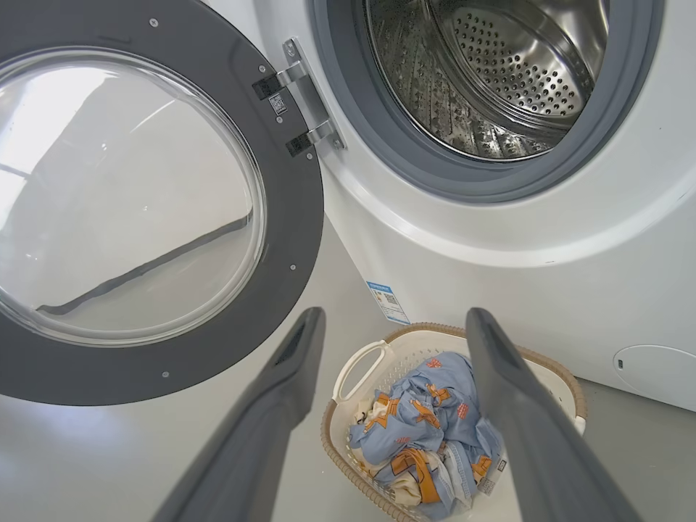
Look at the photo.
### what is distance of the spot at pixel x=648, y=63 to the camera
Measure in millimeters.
202 millimeters

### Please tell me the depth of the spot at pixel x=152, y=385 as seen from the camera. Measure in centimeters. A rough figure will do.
43 centimeters

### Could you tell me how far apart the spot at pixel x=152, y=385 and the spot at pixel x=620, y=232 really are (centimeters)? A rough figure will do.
51 centimeters

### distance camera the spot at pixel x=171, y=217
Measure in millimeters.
417 millimeters

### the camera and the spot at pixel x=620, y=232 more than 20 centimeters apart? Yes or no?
Yes

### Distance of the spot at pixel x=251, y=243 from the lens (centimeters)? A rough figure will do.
44 centimeters

